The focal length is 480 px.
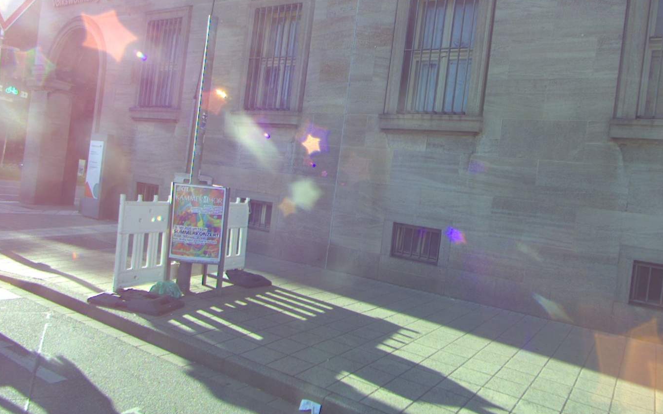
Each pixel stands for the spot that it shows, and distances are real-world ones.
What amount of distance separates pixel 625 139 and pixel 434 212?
8.85 feet

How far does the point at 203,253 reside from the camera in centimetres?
577

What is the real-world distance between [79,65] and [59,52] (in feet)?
2.34

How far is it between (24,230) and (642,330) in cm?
1060

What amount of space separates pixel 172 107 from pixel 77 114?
19.2ft

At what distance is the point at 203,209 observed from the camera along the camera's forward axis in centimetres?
580

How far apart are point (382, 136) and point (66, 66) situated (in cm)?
1087

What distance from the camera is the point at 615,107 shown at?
5.93 meters

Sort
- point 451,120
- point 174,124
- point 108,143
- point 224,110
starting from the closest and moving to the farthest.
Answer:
1. point 451,120
2. point 224,110
3. point 174,124
4. point 108,143

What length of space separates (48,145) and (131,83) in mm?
4148

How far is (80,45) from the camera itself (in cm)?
1403

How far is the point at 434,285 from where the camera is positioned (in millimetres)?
7190

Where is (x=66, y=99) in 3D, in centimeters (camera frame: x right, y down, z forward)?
(-758, -297, 1436)

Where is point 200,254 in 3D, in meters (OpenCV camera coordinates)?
(-1.53, 0.54, 5.82)

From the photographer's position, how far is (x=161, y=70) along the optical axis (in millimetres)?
11412

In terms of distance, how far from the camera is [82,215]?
12.4m

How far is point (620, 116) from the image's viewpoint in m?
5.83

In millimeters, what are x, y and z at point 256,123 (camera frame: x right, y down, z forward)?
(-1418, -1521, 9295)

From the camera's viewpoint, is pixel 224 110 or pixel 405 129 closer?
pixel 405 129

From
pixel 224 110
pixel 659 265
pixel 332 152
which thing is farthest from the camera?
pixel 224 110

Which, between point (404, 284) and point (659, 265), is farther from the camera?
point (404, 284)

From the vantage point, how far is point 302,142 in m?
8.76
